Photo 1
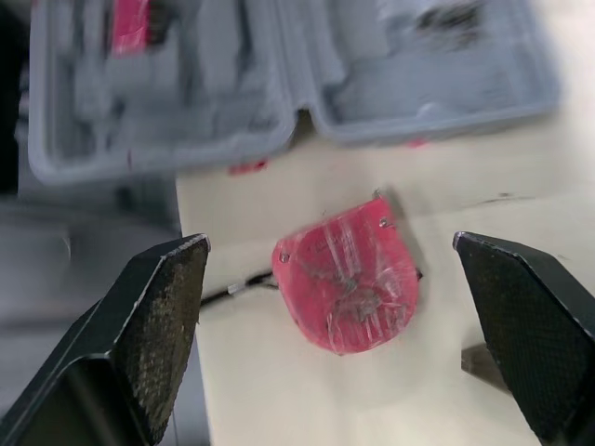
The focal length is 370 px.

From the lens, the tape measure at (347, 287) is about 0.15 meters away.
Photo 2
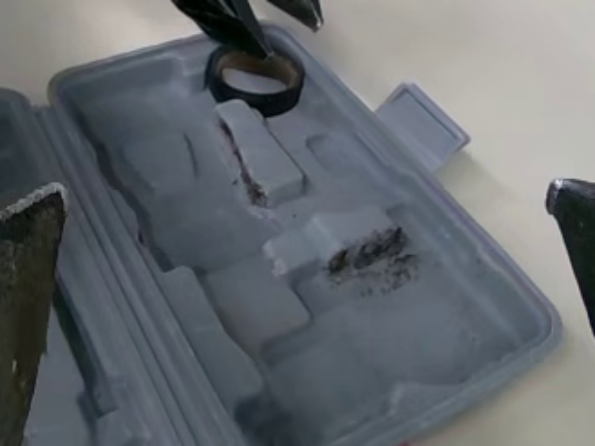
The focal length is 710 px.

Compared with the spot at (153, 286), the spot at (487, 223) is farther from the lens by 0.05 meters.
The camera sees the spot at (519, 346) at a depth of 0.24 meters.
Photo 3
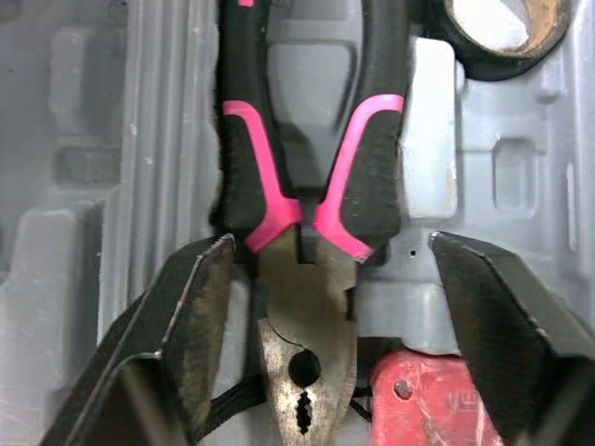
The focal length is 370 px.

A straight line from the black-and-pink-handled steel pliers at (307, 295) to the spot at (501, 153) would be 0.07 meters long.
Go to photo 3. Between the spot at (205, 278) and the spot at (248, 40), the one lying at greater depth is the spot at (248, 40).
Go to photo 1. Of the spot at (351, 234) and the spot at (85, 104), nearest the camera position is the spot at (351, 234).
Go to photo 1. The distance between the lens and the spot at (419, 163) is 0.17 meters.
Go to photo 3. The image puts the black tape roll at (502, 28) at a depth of 0.10 meters.
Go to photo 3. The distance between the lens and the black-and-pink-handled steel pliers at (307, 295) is 0.10 meters.
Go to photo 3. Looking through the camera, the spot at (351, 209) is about 0.09 meters away.
